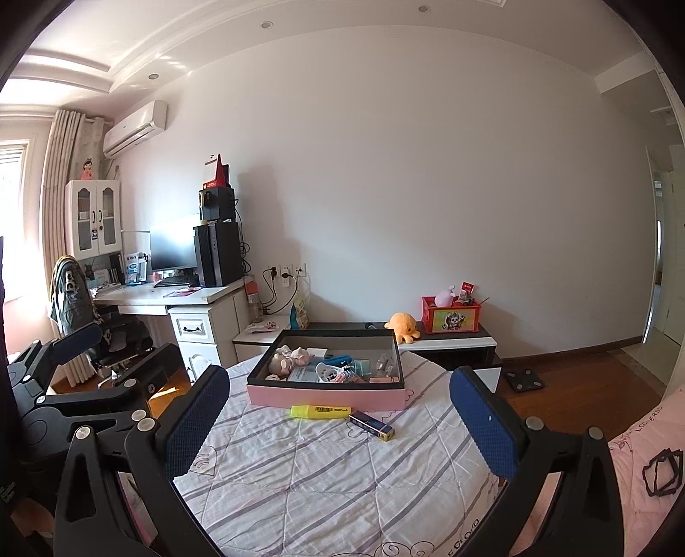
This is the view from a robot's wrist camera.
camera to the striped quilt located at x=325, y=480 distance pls About 283 mm.
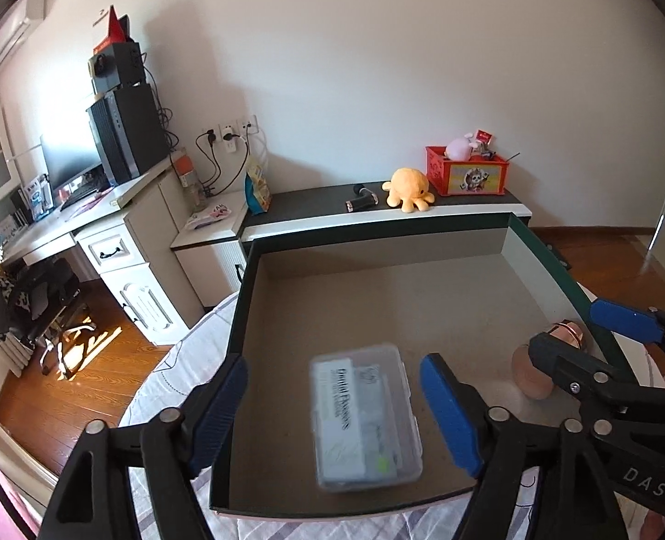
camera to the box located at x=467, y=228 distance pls About 274 mm.
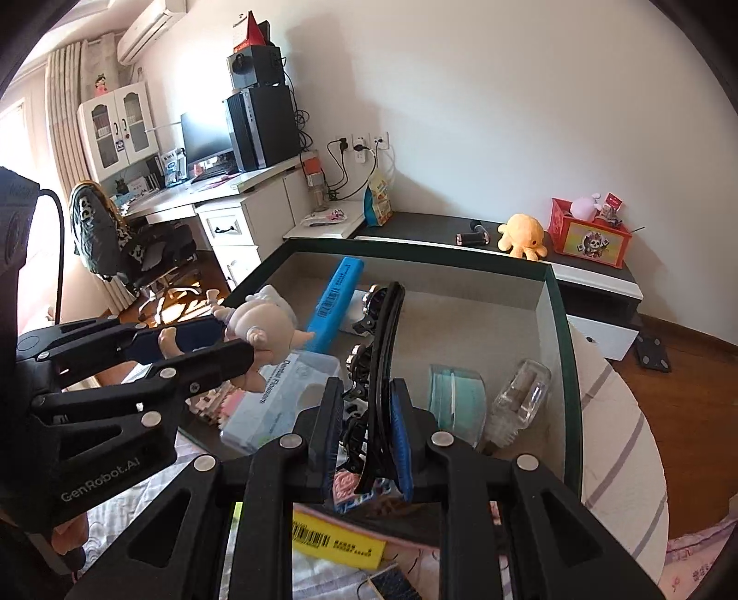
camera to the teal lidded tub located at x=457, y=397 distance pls About 147 mm.
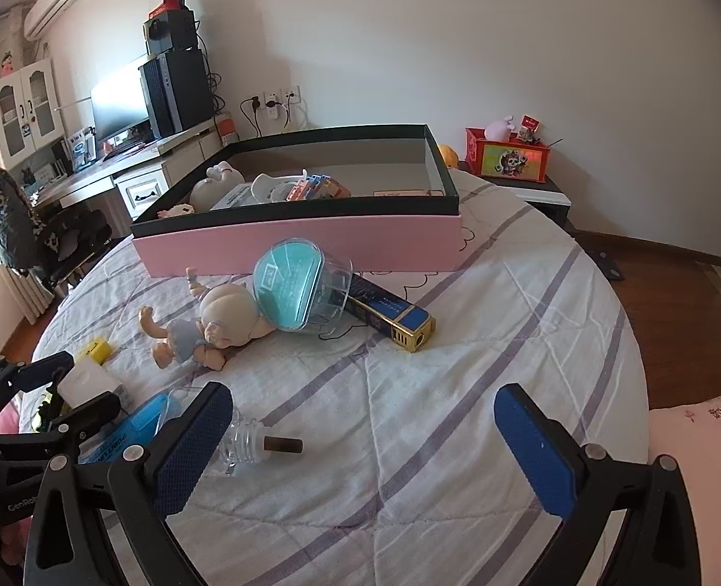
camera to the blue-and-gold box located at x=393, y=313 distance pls About 178 mm.
